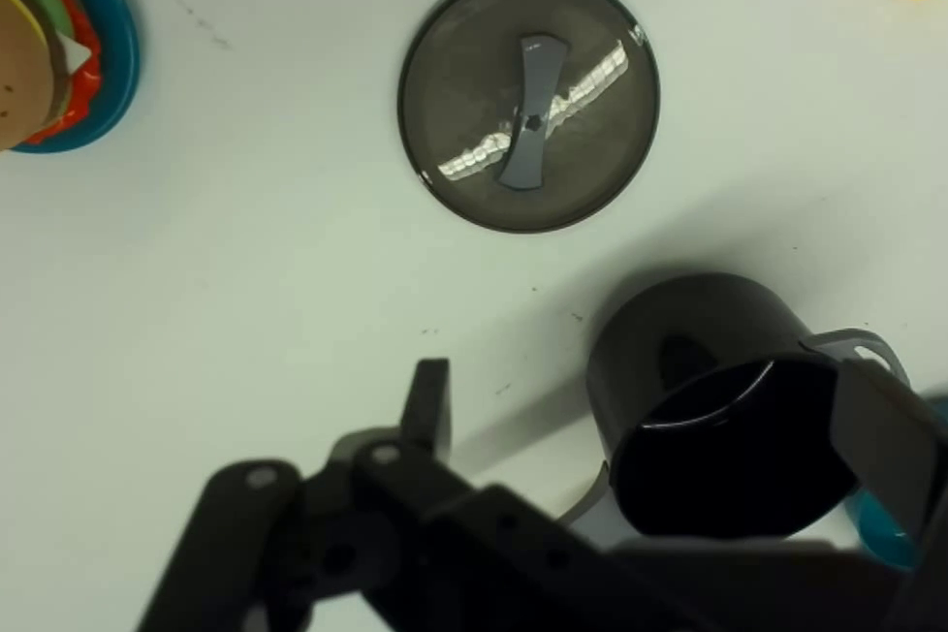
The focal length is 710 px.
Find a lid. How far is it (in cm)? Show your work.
Location: (528, 103)
Opposite edges: (399, 100), (658, 100)
Apparent span = 658 − 399 = 259 px
Real span ≈ 11.2 cm
Distance from the camera = focal length × real span / apparent span = 710 × 11.2 / 259 = 30.7 cm
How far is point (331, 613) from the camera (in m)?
0.463
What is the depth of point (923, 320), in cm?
37.9
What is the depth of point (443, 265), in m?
0.344
